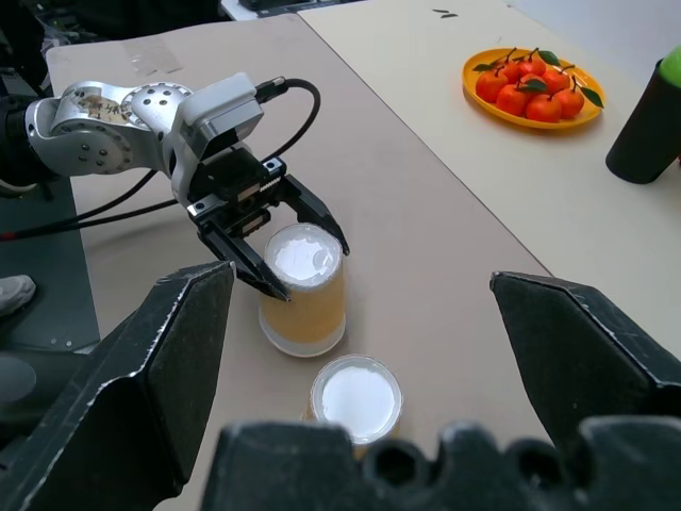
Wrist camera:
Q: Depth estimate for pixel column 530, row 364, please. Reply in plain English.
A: Measured from the camera, pixel column 530, row 364 is 8.6 centimetres away.
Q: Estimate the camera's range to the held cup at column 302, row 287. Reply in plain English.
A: Relative to the camera, the held cup at column 302, row 287 sits at a depth of 27.4 centimetres.
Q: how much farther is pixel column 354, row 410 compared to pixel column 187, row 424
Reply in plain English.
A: Seen from the camera, pixel column 354, row 410 lies further off than pixel column 187, row 424 by about 16.5 centimetres.
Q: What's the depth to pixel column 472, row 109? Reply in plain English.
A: From where the picture was taken, pixel column 472, row 109 is about 57.0 centimetres away.
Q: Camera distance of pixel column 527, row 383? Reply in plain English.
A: The distance from the camera to pixel column 527, row 383 is 8.8 centimetres.
